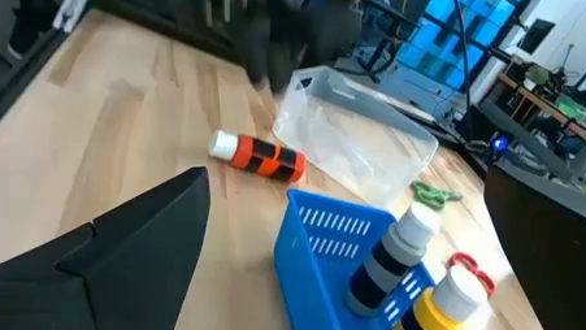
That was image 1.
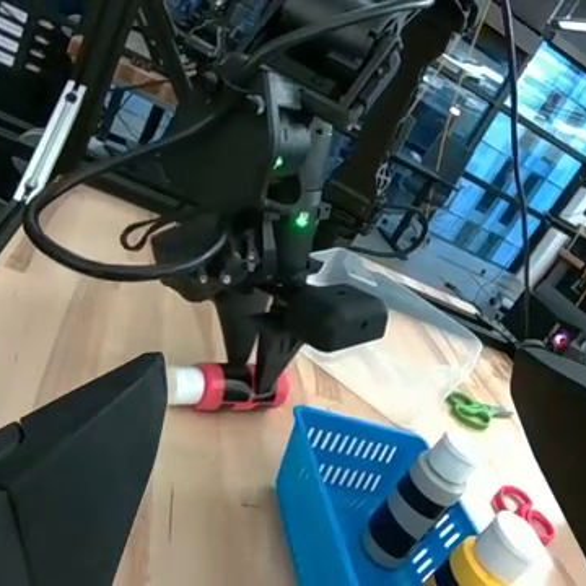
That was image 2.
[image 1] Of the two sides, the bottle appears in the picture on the right.
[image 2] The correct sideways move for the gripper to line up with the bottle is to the right.
